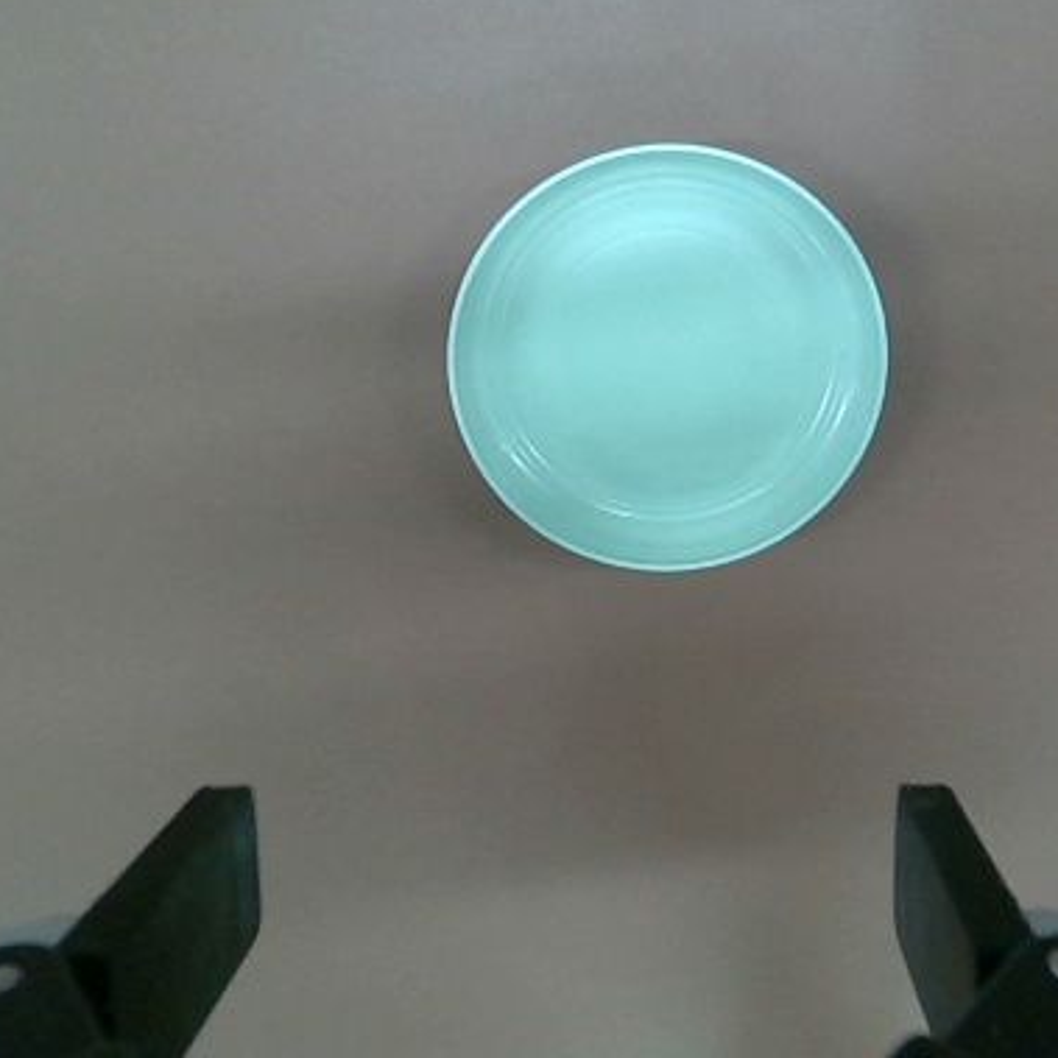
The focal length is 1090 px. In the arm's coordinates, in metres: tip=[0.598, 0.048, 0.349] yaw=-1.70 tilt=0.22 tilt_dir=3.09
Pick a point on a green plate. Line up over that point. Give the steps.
Green plate: at (668, 344)
Spot straight below the gripper: (612, 306)
Offset right in the image ≈ 0.026 m
Offset up in the image ≈ -0.018 m
Image right, in the arm's axes = (cos(yaw), sin(yaw)) = (cos(-1.70), sin(-1.70)) = (-0.129, -0.992)
Image up, in the arm's axes = (-sin(yaw), cos(yaw)) = (0.992, -0.129)
Move = offset right · image right + offset up · image up = 0.026 · (-0.129, -0.992) + (-0.018) · (0.992, -0.129) = (-0.021, -0.023) m
New position = tip + move = (0.598, 0.048) + (-0.021, -0.023) = (0.577, 0.025) m
Length of the move = √((-0.021)² + (-0.023)²) = 0.031 m
Lined up before moving (within 0.02 m)? 0.031 ≥ 0.02, so no
